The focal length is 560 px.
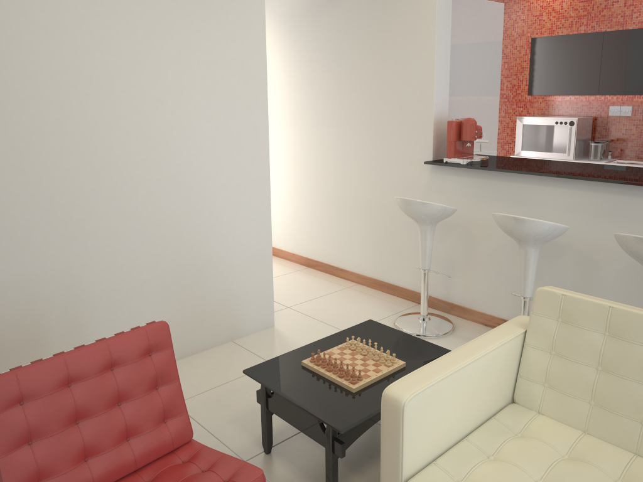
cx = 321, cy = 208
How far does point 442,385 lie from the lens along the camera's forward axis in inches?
77.1

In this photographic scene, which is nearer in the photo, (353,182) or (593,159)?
(353,182)

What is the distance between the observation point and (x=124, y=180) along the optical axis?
129 inches

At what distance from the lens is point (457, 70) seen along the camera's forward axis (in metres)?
4.70

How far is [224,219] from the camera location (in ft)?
12.4

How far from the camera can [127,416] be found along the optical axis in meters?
2.12

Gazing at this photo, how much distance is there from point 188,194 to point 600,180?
2541mm

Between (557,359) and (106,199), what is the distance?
8.19ft

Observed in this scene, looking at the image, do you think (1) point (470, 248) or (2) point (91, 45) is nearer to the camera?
(2) point (91, 45)

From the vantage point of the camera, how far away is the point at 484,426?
7.12 ft

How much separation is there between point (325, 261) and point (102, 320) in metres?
2.55

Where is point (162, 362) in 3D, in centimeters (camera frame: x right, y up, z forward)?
(-64, -63, 226)

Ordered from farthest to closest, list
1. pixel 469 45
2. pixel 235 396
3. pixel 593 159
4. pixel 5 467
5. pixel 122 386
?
1. pixel 593 159
2. pixel 469 45
3. pixel 235 396
4. pixel 122 386
5. pixel 5 467

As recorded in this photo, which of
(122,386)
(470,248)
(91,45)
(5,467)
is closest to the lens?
(5,467)

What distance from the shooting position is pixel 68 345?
3195 mm

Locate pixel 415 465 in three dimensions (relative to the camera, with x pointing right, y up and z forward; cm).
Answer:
(32, -89, 192)

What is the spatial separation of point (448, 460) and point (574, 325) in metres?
0.73

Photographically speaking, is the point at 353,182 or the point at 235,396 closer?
the point at 235,396

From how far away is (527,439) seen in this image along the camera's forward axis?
2092 mm

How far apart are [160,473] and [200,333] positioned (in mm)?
1722

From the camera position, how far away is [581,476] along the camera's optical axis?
74.0 inches

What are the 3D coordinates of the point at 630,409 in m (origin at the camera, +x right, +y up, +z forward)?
(1.12, -0.73, 2.02)

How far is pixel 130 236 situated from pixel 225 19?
4.92 feet
